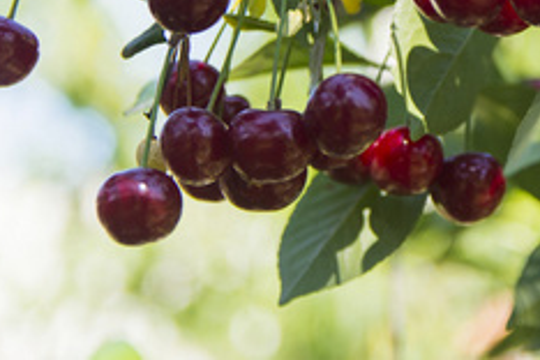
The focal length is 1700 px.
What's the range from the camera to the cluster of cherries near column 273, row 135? 37.4 centimetres
